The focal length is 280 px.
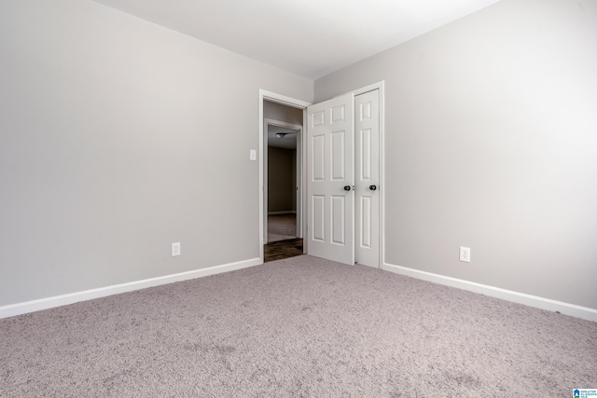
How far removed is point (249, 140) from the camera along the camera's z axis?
3.37 meters

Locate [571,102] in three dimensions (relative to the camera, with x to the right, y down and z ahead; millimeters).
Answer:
(1951, -687, 2020)

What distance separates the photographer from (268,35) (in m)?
2.85

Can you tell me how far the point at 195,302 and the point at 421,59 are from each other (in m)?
3.10

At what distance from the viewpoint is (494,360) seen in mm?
1478

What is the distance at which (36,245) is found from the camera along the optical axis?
2.11 m

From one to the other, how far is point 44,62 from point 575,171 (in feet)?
13.0

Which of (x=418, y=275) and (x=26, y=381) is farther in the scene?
(x=418, y=275)

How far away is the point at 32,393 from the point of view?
1.22 meters

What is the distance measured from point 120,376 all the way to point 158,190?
170 centimetres

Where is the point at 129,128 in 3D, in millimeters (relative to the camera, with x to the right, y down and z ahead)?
(-1504, -630, 2510)

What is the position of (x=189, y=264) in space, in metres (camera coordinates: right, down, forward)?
(-1.12, 0.67, 2.90)

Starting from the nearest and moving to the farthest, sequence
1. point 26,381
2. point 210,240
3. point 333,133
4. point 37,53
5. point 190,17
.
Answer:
1. point 26,381
2. point 37,53
3. point 190,17
4. point 210,240
5. point 333,133

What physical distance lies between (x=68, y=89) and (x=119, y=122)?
40cm

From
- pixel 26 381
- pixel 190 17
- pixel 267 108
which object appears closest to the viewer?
pixel 26 381

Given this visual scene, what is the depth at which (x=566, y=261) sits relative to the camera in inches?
81.0

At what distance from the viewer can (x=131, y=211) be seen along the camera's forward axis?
8.30 ft

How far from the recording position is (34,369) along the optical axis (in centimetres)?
139

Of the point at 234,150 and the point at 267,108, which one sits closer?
the point at 234,150

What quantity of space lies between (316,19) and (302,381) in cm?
278

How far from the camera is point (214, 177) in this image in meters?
3.07

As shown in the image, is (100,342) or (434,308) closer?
(100,342)

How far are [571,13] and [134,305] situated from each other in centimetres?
387
